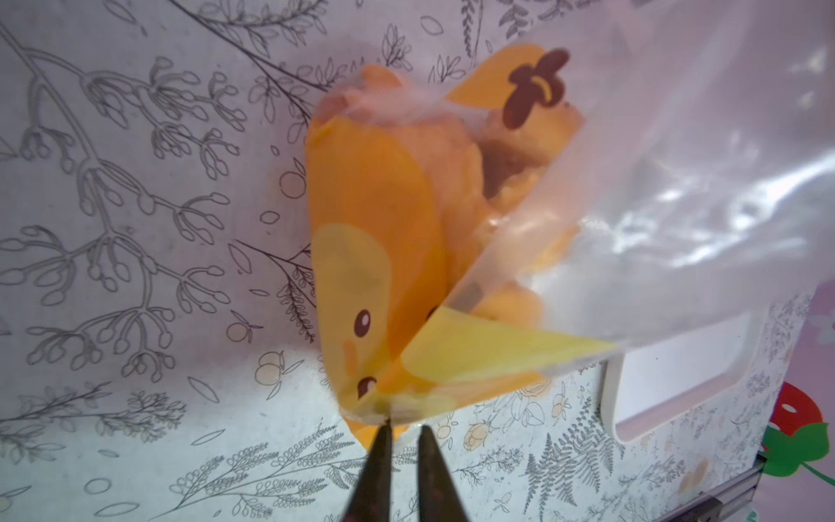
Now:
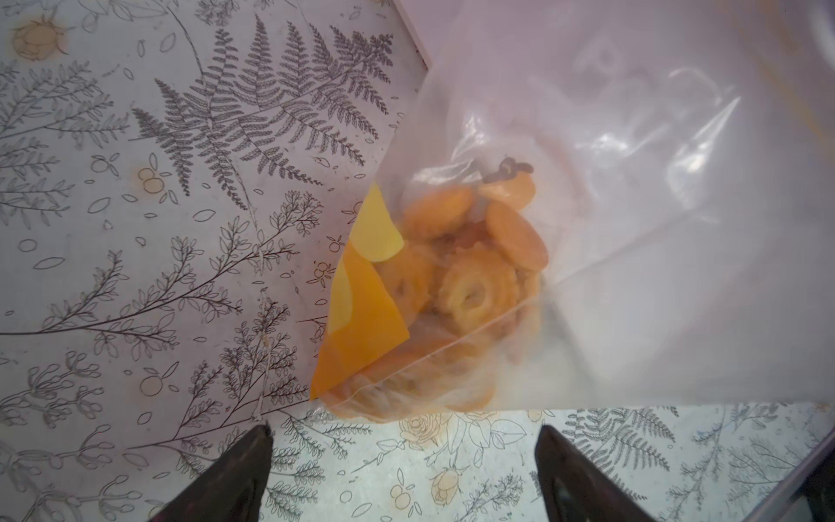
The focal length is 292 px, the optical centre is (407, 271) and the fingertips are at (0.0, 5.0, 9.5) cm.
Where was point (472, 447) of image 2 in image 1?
[508, 414]
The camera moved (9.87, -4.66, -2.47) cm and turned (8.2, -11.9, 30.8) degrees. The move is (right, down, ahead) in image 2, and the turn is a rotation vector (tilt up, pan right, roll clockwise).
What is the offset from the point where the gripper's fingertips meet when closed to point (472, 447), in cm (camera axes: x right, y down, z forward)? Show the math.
Match in image 1: (508, 414)
Lens distortion: small
Without the rotation = (508, 414) rotated by (-8.2, 11.9, -30.8) degrees = (679, 384)
Parallax in x = 679 − 472 = 207 px
Pixels from centre = 679 − 407 = 272 px
Depth = (focal length × move right − pixels from centre × move ahead) / parallax = (292 × 9.87 − 272 × (-2.47)) / 207 = (2882.04 − (-671.84)) / 207 = 3553.88 / 207 = 17.2 cm
Right of the camera ≈ 3.8 cm
Down from the camera ≈ 9.8 cm
Offset = (right, down, depth) − fingertips = (3.8, 9.8, 17.2) − (0.0, 5.0, 9.5) = (3.8, 4.8, 7.7) cm
If I closed now, would that point be between the fingertips? no
